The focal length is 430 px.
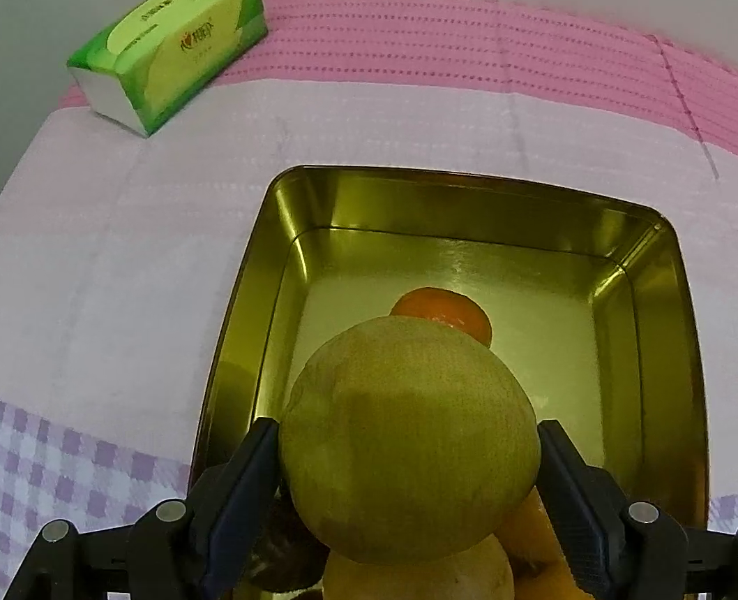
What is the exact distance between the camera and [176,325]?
19.8 centimetres

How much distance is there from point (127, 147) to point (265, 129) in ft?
0.357

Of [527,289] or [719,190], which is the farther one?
[719,190]

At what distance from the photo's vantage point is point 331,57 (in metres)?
0.279

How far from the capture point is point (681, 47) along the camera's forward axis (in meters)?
0.282

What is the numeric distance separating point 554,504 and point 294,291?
0.485ft

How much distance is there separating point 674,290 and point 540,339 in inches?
2.56

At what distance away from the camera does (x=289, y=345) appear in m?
0.188

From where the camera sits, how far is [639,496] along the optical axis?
14.9cm

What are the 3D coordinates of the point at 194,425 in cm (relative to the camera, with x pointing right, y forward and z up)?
(-7.9, 17.7, -5.5)

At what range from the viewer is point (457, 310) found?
0.156 meters

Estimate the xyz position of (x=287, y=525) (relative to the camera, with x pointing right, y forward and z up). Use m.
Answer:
(-0.028, 0.124, -0.072)

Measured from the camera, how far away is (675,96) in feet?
0.838

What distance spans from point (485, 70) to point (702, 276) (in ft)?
0.648

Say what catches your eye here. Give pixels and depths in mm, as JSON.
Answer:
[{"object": "counter", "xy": [77, 272], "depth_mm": 218}, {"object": "gold tray", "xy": [694, 370], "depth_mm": 126}, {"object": "big green pomelo", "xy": [408, 440], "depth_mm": 79}, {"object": "green tissue box", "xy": [174, 49], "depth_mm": 234}]

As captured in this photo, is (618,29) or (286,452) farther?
(618,29)

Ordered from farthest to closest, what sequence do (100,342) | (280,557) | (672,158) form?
(672,158) → (100,342) → (280,557)

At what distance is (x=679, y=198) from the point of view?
21.3cm
